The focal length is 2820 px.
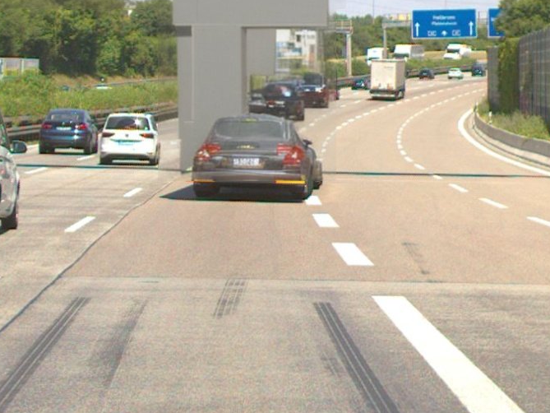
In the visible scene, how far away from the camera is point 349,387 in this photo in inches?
669

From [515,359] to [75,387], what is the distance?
3755 mm

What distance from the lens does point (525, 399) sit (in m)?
16.5

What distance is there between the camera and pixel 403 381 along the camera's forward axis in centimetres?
1736

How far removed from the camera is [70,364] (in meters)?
18.3

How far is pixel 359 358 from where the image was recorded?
19007mm

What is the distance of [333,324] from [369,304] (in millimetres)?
2385

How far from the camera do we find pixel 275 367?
18.4m

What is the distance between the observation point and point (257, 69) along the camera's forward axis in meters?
55.2

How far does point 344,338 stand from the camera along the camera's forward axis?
2099cm

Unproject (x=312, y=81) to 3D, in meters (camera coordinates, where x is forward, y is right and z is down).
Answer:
(55.19, 0.74, -2.43)

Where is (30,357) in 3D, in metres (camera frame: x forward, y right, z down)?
(18.94, -1.64, 1.01)

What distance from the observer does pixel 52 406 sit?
618 inches

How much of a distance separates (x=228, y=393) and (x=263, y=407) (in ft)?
2.54

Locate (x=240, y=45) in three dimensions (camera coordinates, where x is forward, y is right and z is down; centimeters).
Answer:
(5520, -68, -312)

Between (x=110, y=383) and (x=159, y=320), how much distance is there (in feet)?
18.9
